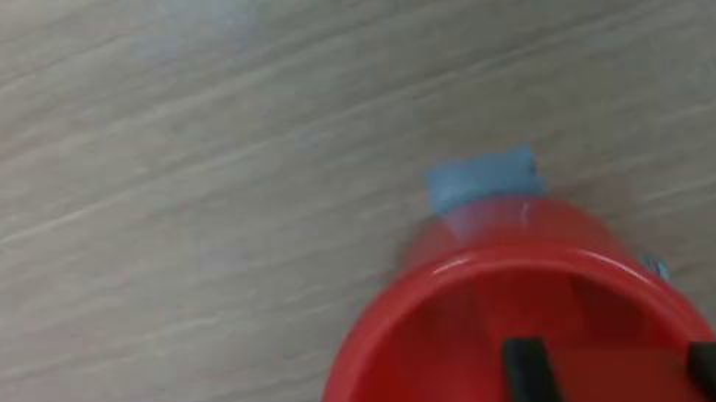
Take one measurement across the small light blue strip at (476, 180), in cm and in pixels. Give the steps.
Actual span ≈ 3.3 cm
Edge pixels: (429, 190), (536, 169)
Span in the image = sqrt((536 - 429)^2 + (190 - 169)^2) = 109 px
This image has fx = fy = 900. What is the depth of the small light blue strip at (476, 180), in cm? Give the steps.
Distance from the camera = focal length * actual span / span in the image = 900 * 3.3 / 109 = 27.2 cm
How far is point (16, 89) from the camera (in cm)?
27.3
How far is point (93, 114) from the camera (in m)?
0.27
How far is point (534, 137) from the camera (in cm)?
26.9
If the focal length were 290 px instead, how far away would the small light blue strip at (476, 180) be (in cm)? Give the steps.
Distance from the camera = focal length * actual span / span in the image = 290 * 3.3 / 109 = 8.8 cm
